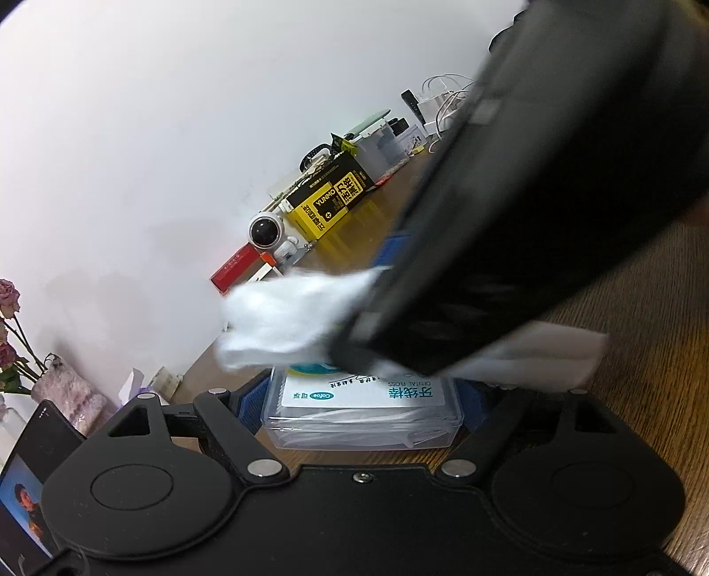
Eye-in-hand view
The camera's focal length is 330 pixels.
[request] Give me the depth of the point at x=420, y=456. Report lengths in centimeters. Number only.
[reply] 13.8
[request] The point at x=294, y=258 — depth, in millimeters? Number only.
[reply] 677
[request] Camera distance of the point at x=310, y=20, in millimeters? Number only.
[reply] 690
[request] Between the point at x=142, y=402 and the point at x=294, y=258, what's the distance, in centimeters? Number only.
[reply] 60.5
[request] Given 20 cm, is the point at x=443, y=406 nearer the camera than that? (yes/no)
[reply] yes
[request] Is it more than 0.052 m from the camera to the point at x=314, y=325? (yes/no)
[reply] yes
